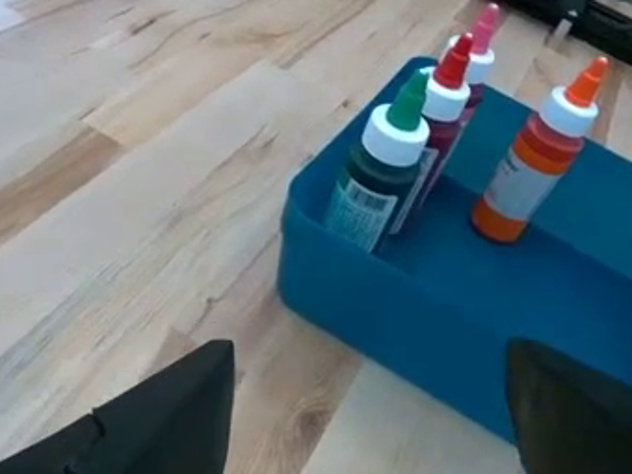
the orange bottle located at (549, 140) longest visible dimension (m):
0.120
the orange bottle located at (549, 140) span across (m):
0.033
